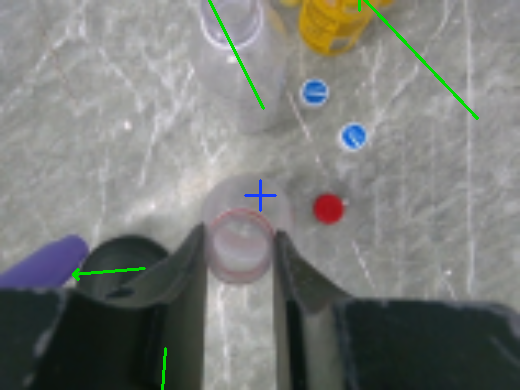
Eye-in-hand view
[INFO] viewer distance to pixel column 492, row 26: 0.341 meters
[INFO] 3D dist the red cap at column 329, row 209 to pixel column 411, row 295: 0.137 meters
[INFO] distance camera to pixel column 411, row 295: 0.357 meters
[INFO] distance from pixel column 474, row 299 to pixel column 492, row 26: 0.301 meters
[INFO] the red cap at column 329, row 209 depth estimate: 0.342 meters
